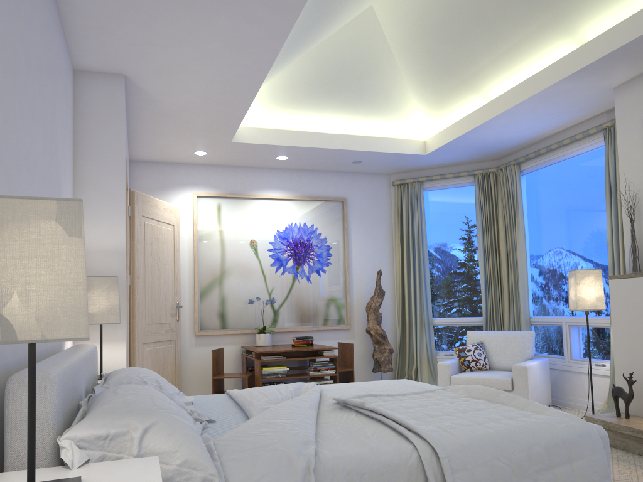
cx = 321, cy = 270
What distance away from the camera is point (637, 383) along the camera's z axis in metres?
3.76

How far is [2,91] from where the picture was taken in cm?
162

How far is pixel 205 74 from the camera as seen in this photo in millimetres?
3617

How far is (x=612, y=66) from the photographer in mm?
3672

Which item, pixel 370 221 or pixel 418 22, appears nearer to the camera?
pixel 418 22

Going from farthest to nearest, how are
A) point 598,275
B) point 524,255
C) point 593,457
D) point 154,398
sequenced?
point 524,255 > point 598,275 > point 593,457 > point 154,398

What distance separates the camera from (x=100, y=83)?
3525 mm

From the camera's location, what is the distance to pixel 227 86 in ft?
12.5

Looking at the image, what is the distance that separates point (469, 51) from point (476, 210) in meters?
1.97

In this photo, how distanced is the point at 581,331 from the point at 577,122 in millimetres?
1818

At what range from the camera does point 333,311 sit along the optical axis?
6111mm

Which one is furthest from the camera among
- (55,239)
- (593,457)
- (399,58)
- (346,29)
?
(399,58)

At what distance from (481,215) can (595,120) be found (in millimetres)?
1557

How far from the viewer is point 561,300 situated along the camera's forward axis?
5.21m

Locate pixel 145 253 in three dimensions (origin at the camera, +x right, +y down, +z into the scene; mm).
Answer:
(-1536, -154, 4850)

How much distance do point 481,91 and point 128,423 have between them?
169 inches

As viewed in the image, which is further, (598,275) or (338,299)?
(338,299)

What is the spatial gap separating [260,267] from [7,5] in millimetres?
4292

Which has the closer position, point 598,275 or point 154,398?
point 154,398

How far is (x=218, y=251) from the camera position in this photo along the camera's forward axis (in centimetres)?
577

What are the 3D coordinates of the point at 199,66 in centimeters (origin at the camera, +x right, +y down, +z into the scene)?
(-77, -128, 349)

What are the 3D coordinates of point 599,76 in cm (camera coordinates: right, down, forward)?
(192, -134, 383)

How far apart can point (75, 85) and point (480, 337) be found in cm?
394
